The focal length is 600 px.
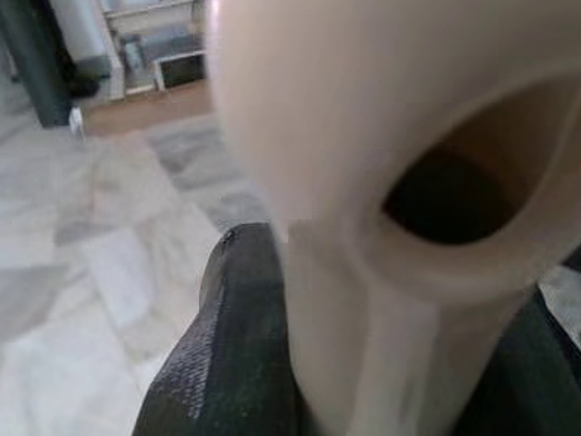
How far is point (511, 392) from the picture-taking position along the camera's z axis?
0.195ft

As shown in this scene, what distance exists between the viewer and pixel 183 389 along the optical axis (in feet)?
0.19

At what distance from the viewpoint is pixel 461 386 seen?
2.38 inches

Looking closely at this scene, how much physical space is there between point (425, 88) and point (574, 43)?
0.040 ft

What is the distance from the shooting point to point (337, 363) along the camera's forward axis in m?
0.06

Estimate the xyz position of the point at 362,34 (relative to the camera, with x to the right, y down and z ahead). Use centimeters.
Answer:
(0.6, -1.5, 4.7)

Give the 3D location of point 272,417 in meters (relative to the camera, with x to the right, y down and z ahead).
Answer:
(-0.002, 0.019, 0.057)

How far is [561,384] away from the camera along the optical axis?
0.196 ft

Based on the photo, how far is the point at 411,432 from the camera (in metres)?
0.07

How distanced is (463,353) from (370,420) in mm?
14

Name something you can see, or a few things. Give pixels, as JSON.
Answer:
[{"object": "cream plastic brush handle", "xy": [428, 163]}]

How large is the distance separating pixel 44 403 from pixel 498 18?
120.2cm

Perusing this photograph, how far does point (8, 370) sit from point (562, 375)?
1.29m

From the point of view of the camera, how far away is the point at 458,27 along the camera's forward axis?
0.05 meters

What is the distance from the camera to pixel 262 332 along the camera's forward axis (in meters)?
0.06
